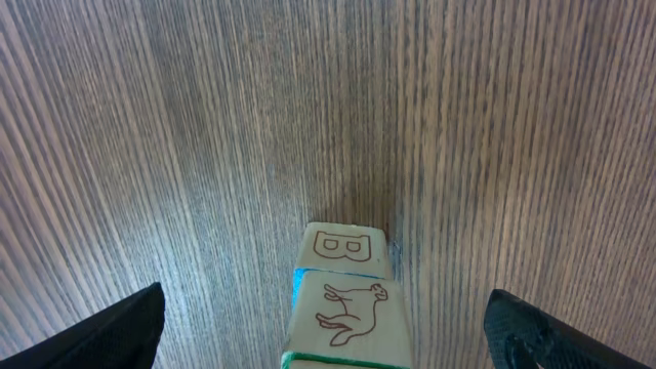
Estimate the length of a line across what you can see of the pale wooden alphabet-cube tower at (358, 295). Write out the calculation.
Actual size ≈ 2.9 cm
Edge pixels: (293, 295), (402, 295)
Size in the image = 402 - 293 = 109 px
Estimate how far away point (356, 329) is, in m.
0.08
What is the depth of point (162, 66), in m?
0.11
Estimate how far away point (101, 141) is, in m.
0.12
